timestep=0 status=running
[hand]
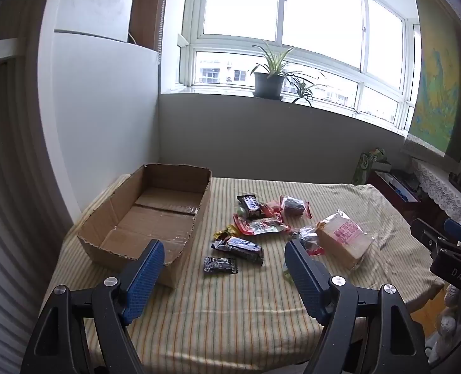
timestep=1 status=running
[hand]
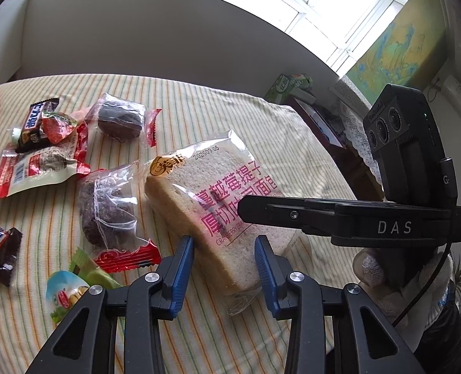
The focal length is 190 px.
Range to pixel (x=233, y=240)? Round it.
12 cm

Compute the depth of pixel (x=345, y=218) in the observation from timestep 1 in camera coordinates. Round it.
7 cm

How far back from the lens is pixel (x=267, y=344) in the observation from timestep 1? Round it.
11 cm

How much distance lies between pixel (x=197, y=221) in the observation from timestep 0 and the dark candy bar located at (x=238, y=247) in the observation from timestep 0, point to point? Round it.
8 cm

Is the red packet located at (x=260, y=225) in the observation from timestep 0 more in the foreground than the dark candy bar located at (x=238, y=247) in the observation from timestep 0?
no

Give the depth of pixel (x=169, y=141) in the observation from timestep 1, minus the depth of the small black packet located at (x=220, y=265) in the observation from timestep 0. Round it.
-8 cm

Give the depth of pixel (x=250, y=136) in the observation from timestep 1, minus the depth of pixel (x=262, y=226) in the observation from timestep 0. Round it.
-8 cm

